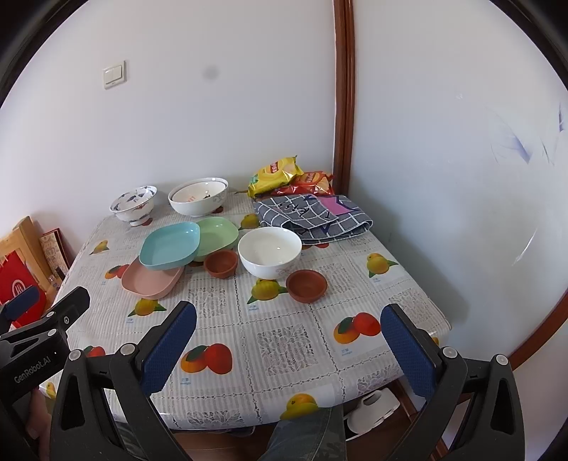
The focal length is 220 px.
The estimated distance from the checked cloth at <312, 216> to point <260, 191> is twenty-one centimetres.
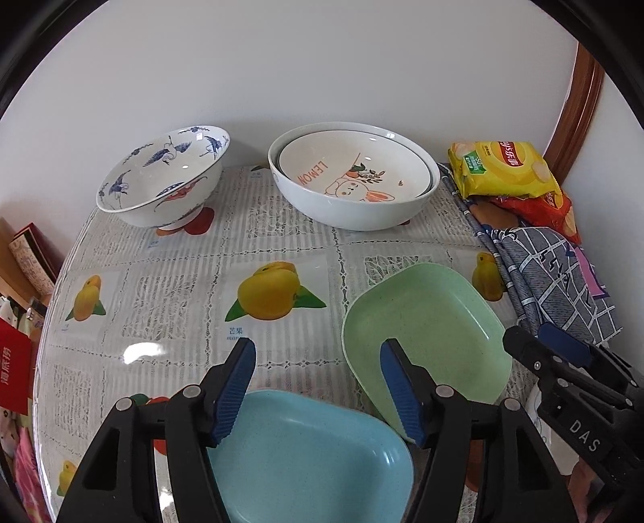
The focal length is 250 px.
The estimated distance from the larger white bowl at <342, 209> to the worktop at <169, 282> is nineteen centimetres.
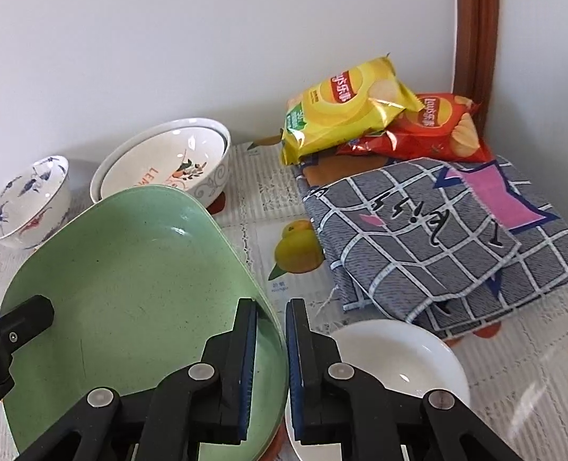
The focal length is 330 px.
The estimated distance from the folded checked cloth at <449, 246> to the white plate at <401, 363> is thirteen centimetres.
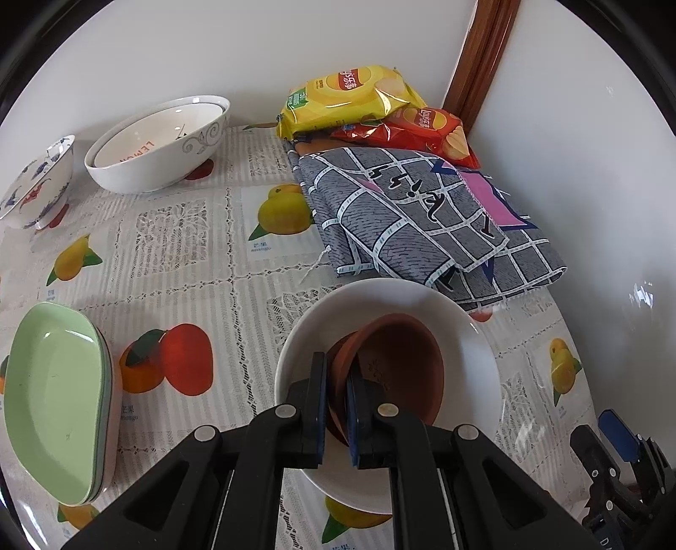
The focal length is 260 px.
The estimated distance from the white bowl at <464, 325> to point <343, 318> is seven centimetres.
